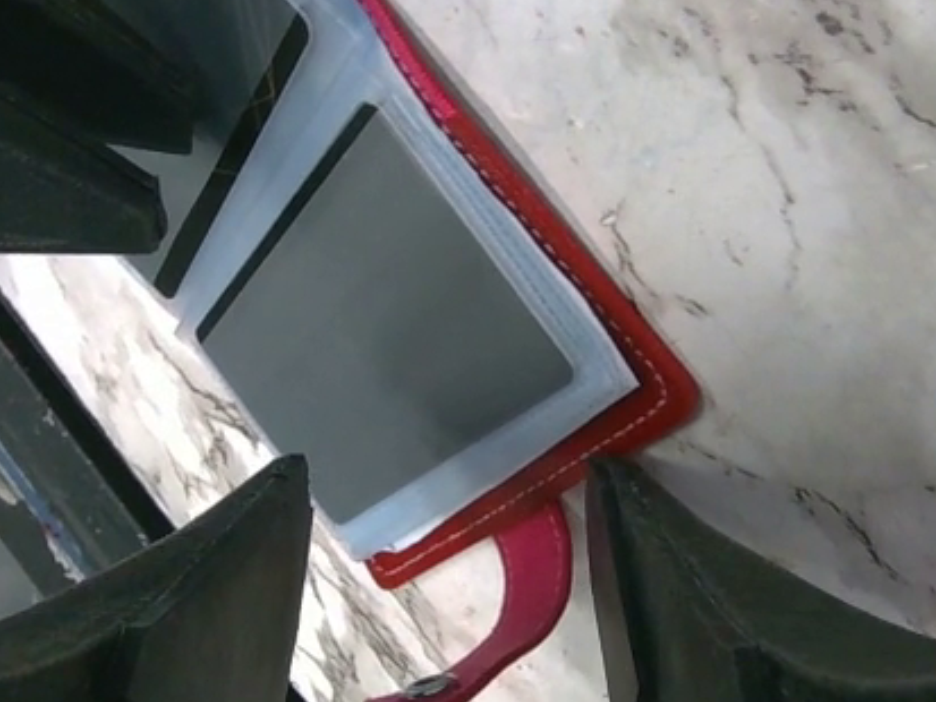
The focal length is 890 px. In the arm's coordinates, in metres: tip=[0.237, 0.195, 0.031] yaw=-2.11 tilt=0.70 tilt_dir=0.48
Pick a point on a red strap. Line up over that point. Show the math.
Red strap: at (515, 628)
Where the gripper would land: (493, 442)
Offset right in the image ≈ 0.013 m
Offset up in the image ≈ -0.028 m
Image right, in the arm's axes = (cos(yaw), sin(yaw)) = (cos(-2.11), sin(-2.11)) = (-0.513, -0.858)
Image up, in the arm's axes = (-sin(yaw), cos(yaw)) = (0.858, -0.513)
Move = offset right × image right + offset up × image up = 0.013 × (-0.513, -0.858) + (-0.028) × (0.858, -0.513) = (-0.031, 0.003) m
Target = tip + move = (0.237, 0.195) + (-0.031, 0.003) = (0.206, 0.198) m
Distance to move = √((-0.031)² + 0.003²) = 0.031 m
Lined up before the move (within 0.02 m)? 0.031 ≥ 0.02, so no
